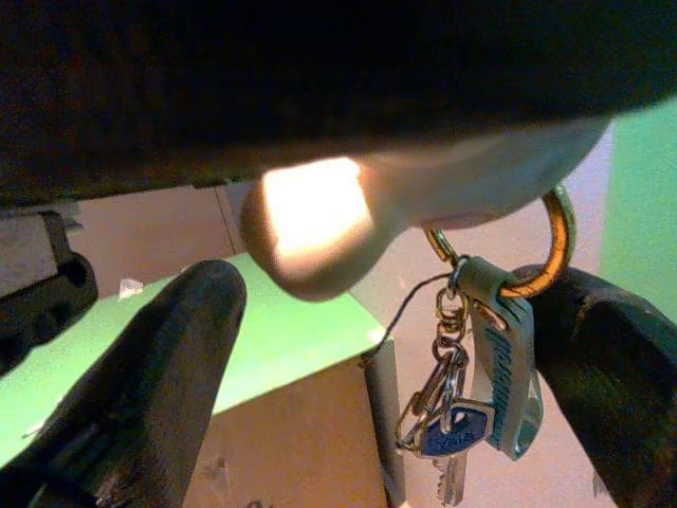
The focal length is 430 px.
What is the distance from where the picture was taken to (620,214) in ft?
0.67

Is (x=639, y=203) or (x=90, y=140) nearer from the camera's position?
(x=90, y=140)

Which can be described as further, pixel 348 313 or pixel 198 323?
pixel 348 313

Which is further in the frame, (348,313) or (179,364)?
(348,313)

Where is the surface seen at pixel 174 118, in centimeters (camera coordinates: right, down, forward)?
(-1.1, -0.9, 2.8)

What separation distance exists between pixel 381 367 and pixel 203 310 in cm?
58.4

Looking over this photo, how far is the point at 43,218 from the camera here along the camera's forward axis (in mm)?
74

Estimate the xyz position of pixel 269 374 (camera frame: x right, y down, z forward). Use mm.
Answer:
(-90, 168, 568)

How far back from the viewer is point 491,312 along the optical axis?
0.08 meters

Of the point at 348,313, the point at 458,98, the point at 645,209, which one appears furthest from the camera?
the point at 348,313

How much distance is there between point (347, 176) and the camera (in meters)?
0.05

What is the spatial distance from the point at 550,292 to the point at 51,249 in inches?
3.40

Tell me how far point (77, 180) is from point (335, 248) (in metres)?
0.03

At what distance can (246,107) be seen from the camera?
2.7 centimetres

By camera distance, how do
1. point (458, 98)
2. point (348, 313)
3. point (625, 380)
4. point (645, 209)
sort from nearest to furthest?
1. point (458, 98)
2. point (625, 380)
3. point (645, 209)
4. point (348, 313)

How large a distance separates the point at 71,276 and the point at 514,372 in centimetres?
8.0

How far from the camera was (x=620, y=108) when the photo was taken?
31 millimetres

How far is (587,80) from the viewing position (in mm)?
29

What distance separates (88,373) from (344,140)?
0.187 feet

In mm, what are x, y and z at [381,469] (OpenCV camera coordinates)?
(81, 397, 757)

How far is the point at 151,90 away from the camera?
0.091 feet

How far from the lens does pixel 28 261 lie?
0.07 m
